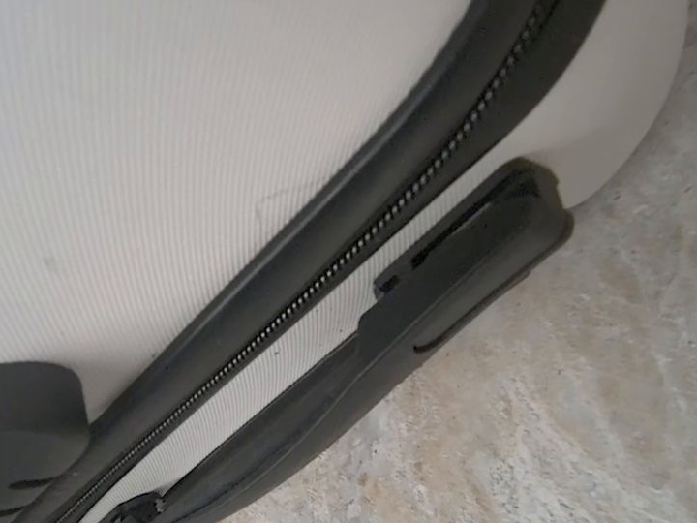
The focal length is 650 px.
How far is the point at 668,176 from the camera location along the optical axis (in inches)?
7.70

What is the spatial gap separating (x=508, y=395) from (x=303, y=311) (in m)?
0.111

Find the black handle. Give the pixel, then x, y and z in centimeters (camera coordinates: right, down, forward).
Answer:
[359,367], at (0.2, 2.5, 15.8)

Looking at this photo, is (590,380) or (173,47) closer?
(173,47)

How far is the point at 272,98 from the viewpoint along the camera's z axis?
0.303 feet

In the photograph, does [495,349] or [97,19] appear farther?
[495,349]

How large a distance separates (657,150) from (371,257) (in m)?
0.113

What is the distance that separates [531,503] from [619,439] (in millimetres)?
34

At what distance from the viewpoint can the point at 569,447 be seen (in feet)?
0.659

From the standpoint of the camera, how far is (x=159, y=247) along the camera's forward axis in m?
0.102

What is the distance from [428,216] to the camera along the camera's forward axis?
0.431 feet

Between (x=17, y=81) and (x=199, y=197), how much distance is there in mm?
31

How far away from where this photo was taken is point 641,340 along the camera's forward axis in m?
0.193

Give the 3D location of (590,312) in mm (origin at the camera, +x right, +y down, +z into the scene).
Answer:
(73, 16, 204)

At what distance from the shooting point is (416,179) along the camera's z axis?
0.112 meters

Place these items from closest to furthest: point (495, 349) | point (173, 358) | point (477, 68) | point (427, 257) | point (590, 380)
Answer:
point (477, 68) → point (173, 358) → point (427, 257) → point (590, 380) → point (495, 349)

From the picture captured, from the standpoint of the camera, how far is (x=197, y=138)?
9.1 cm

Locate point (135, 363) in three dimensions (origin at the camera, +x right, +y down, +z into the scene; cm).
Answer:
(-4.2, 1.9, 12.4)
